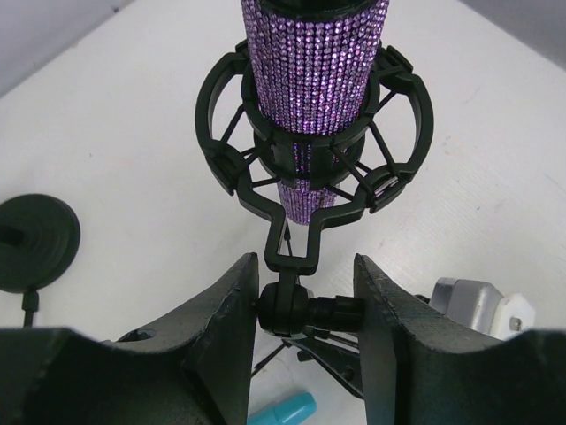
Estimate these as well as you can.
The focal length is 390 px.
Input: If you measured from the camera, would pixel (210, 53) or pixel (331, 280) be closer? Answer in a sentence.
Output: Pixel (331, 280) is in front.
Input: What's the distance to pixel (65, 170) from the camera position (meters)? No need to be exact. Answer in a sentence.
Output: Pixel (65, 170) sits about 0.47 metres away.
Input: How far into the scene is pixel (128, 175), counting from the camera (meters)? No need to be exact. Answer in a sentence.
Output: It's about 0.46 metres away.
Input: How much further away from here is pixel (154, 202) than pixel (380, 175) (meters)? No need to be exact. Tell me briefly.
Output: 0.31 metres more distance.
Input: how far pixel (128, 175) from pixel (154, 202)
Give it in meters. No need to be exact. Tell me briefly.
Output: About 0.05 metres, straight-line.
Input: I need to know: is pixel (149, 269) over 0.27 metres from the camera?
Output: Yes
